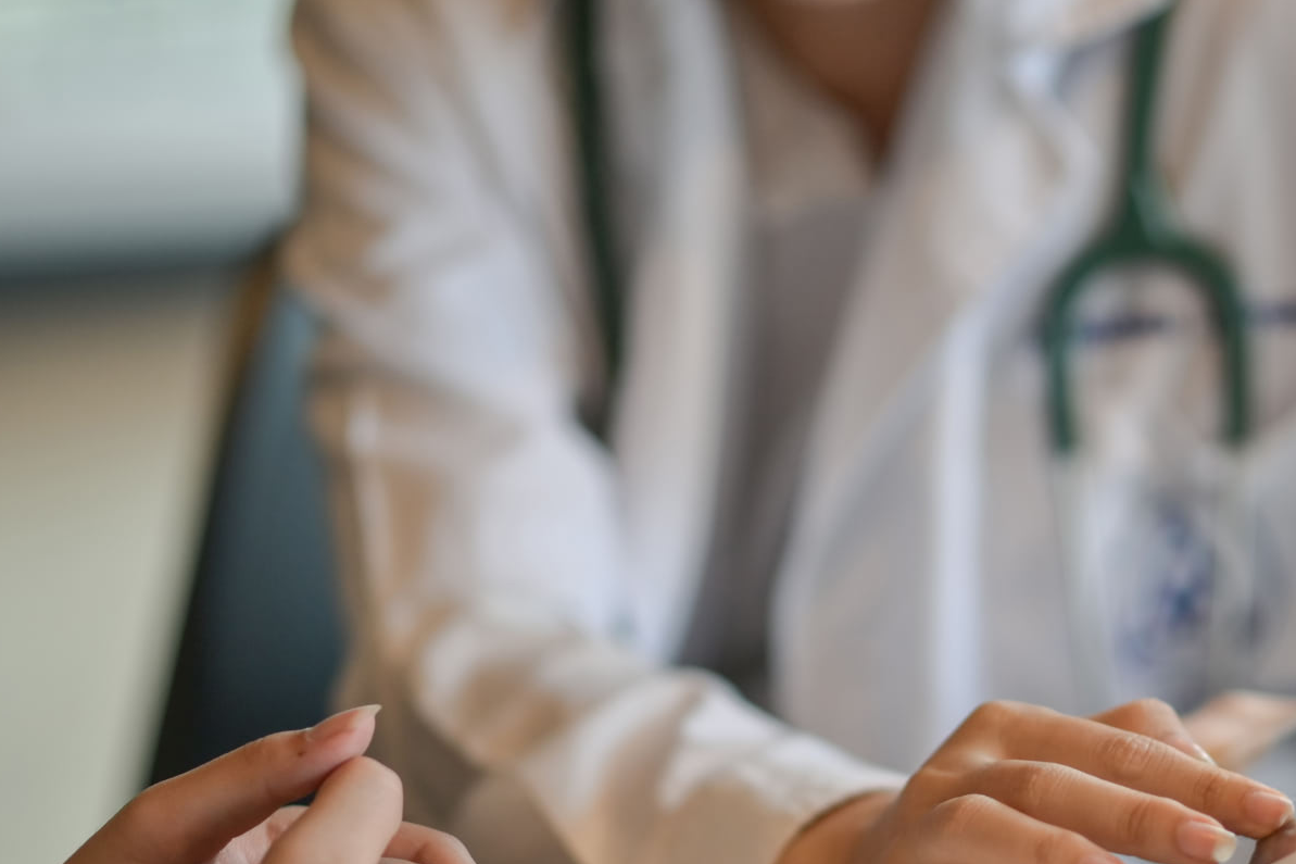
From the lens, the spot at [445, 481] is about 0.960 meters away.
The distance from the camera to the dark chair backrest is 1.056 meters.
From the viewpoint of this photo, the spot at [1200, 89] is 0.959 meters away.
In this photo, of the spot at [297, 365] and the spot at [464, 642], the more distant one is the spot at [297, 365].
